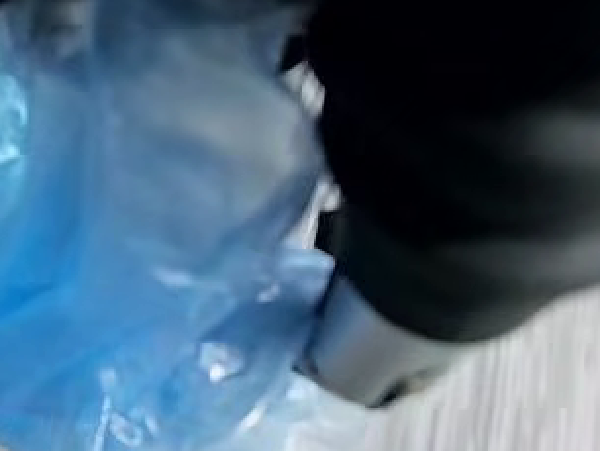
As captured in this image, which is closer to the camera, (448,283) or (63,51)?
(448,283)

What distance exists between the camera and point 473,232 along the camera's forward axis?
68 mm

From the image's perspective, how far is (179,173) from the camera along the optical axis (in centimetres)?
10.6

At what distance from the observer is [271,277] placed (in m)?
0.116

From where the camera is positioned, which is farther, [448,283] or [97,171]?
[97,171]

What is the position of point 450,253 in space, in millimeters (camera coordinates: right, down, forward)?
(17, 3, 72)

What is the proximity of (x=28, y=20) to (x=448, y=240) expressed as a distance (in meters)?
0.075

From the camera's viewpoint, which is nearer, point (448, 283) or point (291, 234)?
point (448, 283)

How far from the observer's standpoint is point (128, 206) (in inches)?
4.27

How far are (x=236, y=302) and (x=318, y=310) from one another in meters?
0.016

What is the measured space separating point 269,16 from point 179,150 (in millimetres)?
27

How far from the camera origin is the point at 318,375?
114 millimetres

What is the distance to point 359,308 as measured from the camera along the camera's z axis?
89 mm

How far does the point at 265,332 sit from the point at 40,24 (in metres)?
0.066

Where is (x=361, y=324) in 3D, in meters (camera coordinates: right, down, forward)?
(0.009, 0.015, 0.091)

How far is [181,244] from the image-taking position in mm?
110

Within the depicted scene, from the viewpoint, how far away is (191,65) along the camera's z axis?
96 mm

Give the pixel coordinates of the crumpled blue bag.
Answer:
[65,269]
